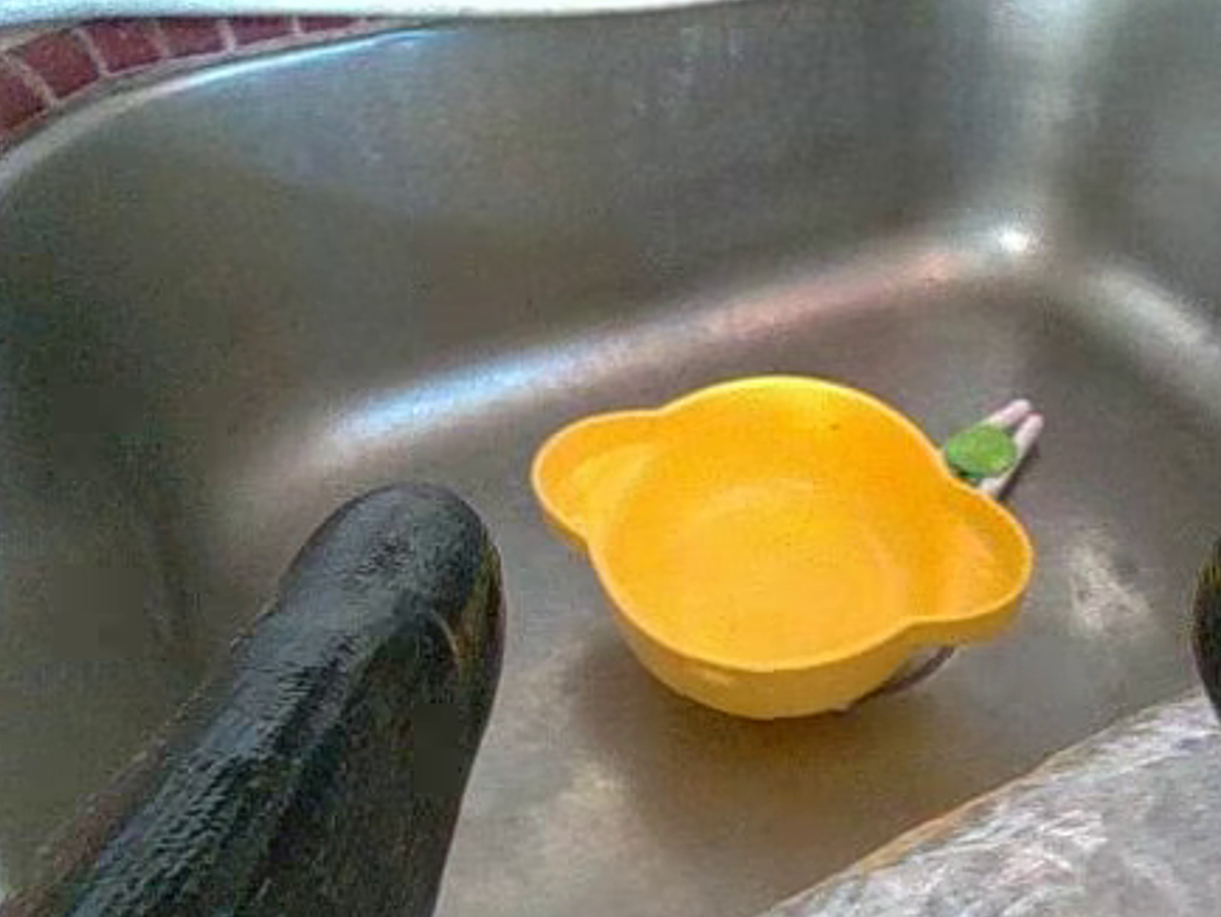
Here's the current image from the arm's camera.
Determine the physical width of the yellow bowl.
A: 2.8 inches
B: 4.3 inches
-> B
